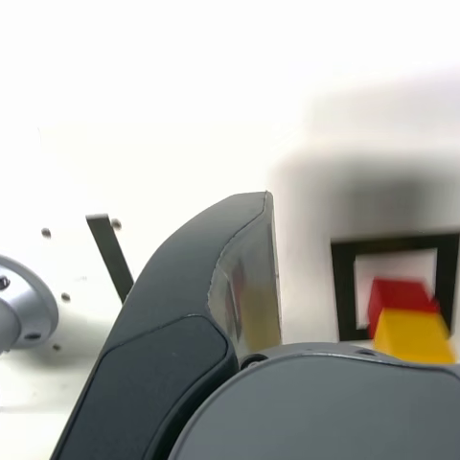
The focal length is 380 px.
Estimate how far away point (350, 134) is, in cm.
25.1
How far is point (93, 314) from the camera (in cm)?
34.8
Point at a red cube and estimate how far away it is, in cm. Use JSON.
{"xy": [401, 293], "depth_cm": 28.4}
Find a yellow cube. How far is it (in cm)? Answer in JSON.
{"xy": [411, 335], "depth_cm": 24.8}
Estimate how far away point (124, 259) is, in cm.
31.5
